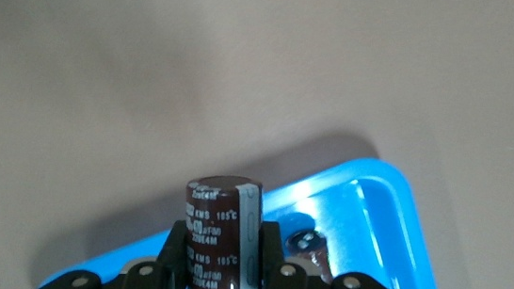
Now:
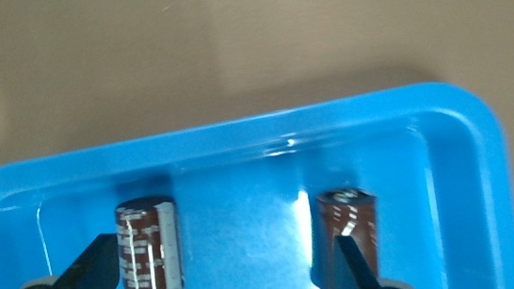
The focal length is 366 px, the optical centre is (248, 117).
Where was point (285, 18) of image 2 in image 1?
[245, 116]
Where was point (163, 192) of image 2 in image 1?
hidden
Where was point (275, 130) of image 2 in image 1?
hidden
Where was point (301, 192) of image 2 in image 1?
hidden
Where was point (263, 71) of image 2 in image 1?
[233, 158]
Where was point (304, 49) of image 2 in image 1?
[263, 137]
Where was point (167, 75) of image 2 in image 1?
[160, 175]
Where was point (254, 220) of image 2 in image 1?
hidden
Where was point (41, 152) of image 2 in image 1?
[74, 247]
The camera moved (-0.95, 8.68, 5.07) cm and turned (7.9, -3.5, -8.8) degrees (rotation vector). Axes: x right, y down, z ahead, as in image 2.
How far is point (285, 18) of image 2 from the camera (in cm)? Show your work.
In image 1: (245, 116)
Lens distortion: small
With the camera's turn undone = (245, 116) rotated by (-7.9, 3.5, 8.8) degrees = (264, 168)
Parallax in y = 168 - 18 = 150 px
Pixels from centre = 168 - 117 = 51 px
Depth = (focal length · move down - pixels from centre · move ahead) / parallax = (366 · 8.68 - 51 · 5.07) / 150 = (3176.88 - 258.57) / 150 = 2918.31 / 150 = 19.5 cm
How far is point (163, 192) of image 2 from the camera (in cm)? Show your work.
In image 1: hidden, so can't triangulate
Depth by eye ≈ 19.6 cm
